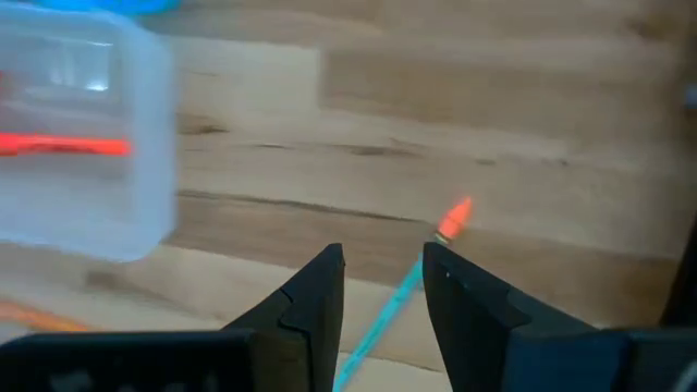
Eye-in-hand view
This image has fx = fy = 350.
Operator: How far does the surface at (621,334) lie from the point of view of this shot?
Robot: around 1.5 inches
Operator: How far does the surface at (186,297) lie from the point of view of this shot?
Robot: around 9.6 inches
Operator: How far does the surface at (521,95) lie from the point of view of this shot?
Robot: around 7.2 inches
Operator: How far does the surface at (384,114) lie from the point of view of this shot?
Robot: around 7.7 inches
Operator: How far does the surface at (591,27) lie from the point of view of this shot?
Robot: around 6.8 inches
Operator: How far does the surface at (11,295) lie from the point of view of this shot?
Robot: around 10.8 inches
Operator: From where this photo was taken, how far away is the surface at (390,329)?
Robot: around 8.8 inches
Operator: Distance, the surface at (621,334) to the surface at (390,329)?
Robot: around 7.8 inches
